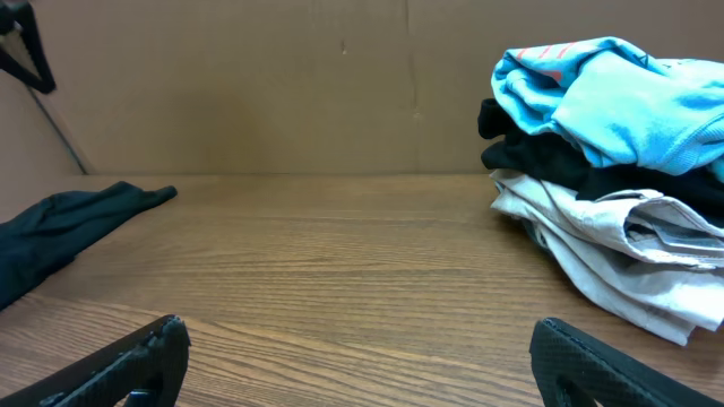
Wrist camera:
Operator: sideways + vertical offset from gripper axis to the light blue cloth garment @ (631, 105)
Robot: right: 20.7 centimeters; up: 2.3 centimeters
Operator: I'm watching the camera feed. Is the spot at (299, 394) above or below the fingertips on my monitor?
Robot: below
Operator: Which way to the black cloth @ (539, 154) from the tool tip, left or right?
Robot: right
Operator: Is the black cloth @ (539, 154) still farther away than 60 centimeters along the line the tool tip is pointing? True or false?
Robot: false
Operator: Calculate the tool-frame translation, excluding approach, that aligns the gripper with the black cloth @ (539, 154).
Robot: right: 17.7 centimeters; down: 3.6 centimeters
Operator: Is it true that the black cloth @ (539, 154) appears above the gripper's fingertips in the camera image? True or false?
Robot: true
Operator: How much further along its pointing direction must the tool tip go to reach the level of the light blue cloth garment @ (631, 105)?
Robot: approx. 21.3 centimeters
